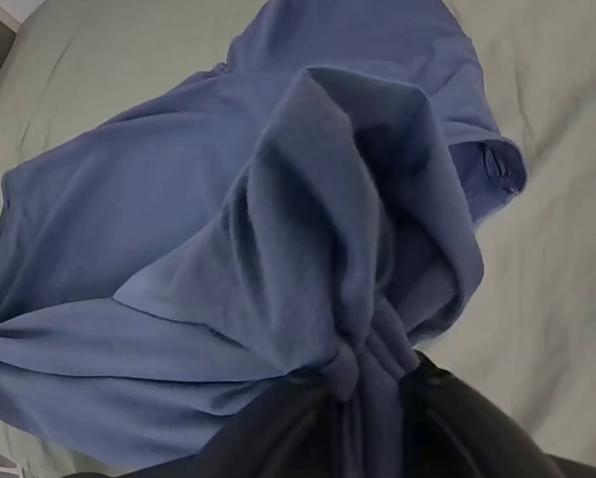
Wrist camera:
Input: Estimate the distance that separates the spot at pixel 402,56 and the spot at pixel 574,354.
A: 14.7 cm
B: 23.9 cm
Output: B
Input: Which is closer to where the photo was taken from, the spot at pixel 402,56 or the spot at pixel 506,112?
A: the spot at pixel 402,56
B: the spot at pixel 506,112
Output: B
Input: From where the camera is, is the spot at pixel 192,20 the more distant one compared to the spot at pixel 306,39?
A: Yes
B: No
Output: A
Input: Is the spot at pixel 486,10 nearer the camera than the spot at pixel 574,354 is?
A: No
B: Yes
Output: A
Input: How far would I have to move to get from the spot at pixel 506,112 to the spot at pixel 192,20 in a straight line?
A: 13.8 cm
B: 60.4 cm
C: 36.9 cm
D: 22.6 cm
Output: C
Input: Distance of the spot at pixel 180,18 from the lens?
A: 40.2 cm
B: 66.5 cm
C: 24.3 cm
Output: A
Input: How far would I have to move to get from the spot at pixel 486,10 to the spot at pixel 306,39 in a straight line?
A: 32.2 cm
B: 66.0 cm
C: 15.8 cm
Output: C
